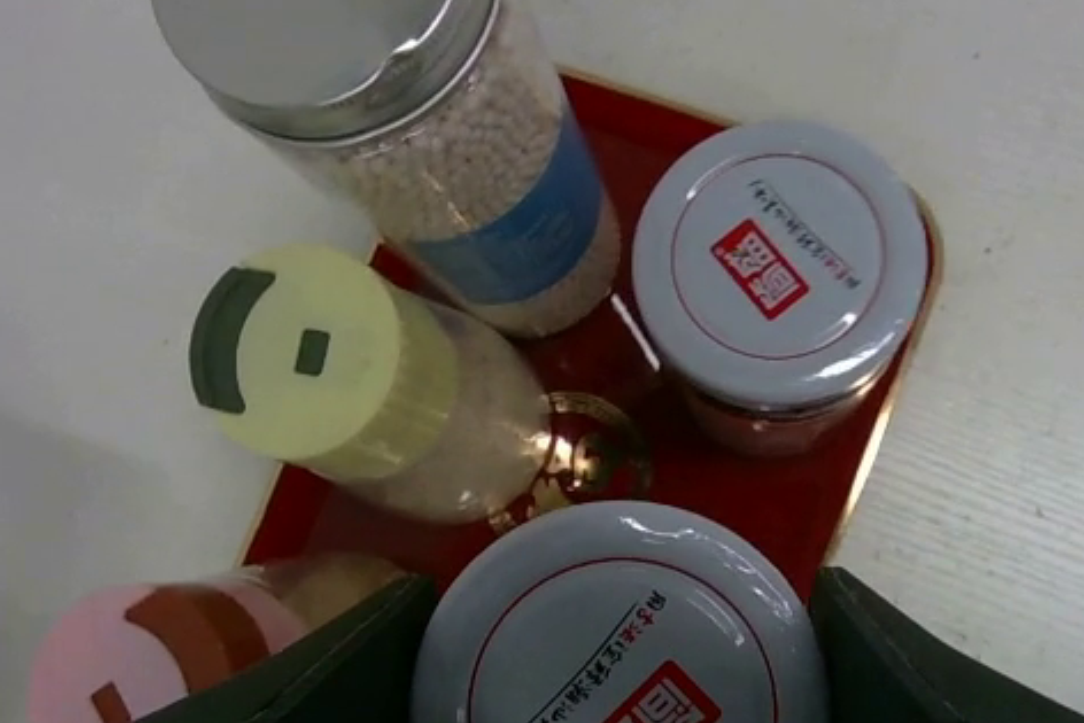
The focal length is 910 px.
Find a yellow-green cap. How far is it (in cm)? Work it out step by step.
Pixel: (320, 366)
Edges: (203, 304), (443, 424)
Apparent size = sqrt((443 - 203)**2 + (424 - 304)**2) = 268 px
Physical size ~ 5.6 cm
Distance = focal length * physical size / apparent size = 910 * 5.6 / 268 = 19.0 cm
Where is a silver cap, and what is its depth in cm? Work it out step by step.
Pixel: (320, 26)
Edges: (161, 28), (485, 28)
Apparent size = 485 - 161 = 324 px
Physical size ~ 5.4 cm
Distance = focal length * physical size / apparent size = 910 * 5.4 / 324 = 15.2 cm
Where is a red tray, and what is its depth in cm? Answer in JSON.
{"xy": [628, 439], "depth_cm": 28.6}
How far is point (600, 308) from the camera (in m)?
0.292
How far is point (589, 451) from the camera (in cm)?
28.7
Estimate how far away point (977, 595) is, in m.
0.271
